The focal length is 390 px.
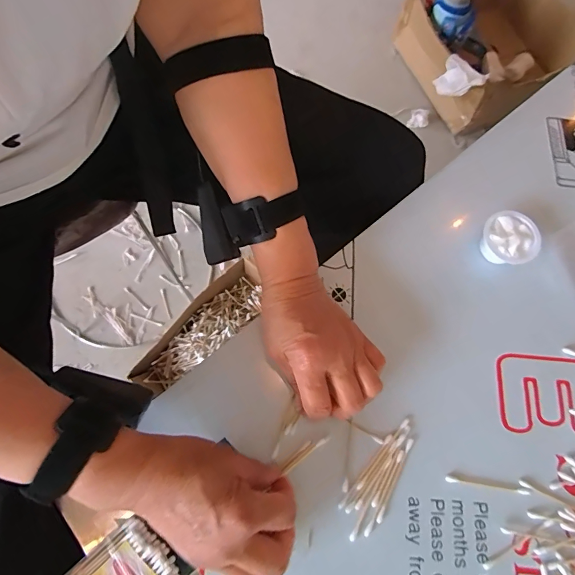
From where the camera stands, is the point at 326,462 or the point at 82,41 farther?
the point at 326,462

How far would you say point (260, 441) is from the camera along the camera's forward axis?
333 mm

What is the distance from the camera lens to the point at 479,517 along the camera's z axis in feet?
1.060

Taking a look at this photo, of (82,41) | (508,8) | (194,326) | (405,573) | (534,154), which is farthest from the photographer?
(508,8)

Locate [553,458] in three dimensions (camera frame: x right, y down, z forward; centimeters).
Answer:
(23.2, 15.0, 34.0)

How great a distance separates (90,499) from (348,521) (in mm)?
196

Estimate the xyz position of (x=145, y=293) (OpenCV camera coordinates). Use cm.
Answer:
(-30.1, 1.3, 82.6)

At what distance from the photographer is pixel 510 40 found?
1.042 m

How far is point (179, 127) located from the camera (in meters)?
0.355

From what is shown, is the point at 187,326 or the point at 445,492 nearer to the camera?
the point at 445,492

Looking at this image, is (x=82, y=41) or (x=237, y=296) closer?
(x=82, y=41)

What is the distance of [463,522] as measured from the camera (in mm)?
322

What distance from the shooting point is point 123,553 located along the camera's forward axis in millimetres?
294

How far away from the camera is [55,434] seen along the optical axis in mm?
235

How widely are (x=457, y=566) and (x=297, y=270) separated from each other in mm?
271

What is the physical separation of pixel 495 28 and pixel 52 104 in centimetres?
125.8

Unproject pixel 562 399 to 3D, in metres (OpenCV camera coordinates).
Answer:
(0.251, 0.102, 0.355)

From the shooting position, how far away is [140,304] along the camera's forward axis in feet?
2.686

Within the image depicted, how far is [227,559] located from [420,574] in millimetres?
164

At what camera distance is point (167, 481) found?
0.252 m

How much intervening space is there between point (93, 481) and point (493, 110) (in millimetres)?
1015

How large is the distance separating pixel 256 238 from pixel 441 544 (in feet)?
0.959

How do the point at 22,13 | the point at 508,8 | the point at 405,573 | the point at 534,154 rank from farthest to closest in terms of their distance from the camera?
the point at 508,8, the point at 534,154, the point at 405,573, the point at 22,13
